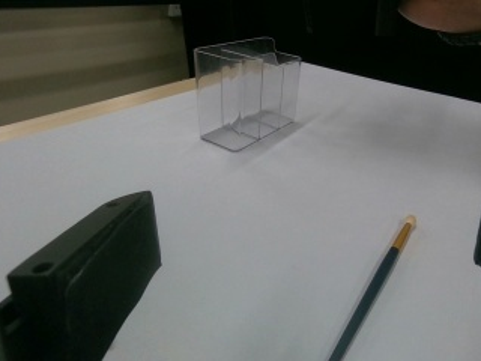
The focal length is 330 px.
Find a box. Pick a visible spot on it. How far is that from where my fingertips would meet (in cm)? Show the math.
Where the fingertips would meet: at (312, 202), depth ≈ 11.4 cm
Box: at (247, 92), depth ≈ 34.2 cm
Ahead = object depth - fingertip depth = 34.2 - 11.4 = 22.8 cm
Right of the fingertips ≈ -4.8 cm
Down from the fingertips ≈ -10.0 cm
Straight-line distance = sqrt(ahead^2 + right^2 + down^2) = sqrt(22.8^2 + (-4.8)^2 + (-10.0)^2) = 25.4 cm
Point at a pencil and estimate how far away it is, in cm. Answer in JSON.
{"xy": [375, 289], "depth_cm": 21.6}
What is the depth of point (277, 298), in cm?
21.0
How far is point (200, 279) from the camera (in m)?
0.217
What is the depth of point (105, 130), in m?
0.385
